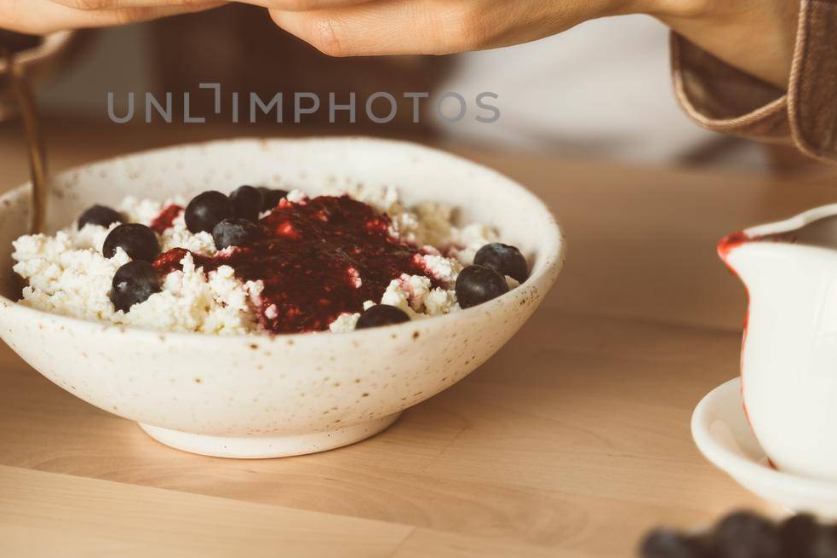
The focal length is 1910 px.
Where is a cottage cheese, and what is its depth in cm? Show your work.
Position in the image: (220, 292)
Opposite edges: (16, 272), (511, 280)
Size in pixels = sqrt((511 - 16)**2 + (280 - 272)**2) = 495 px
True size ~ 14.9 cm
Depth = focal length * true size / size in pixels = 1910 * 14.9 / 495 = 57.5 cm
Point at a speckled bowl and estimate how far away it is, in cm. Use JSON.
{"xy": [263, 366], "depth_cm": 52.4}
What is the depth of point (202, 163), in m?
0.683
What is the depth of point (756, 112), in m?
0.685
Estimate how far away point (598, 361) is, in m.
0.631
